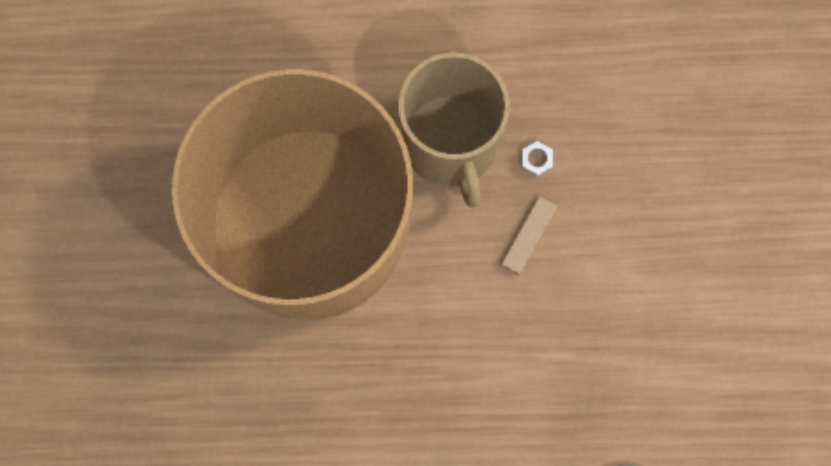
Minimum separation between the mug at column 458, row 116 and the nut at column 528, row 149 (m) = 0.021 m
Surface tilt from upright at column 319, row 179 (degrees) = 90°
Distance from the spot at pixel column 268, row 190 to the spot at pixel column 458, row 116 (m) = 0.178 m
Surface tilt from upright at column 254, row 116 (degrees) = 2°
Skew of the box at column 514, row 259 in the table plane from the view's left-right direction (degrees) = 61°
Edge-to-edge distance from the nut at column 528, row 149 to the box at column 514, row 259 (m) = 0.018 m
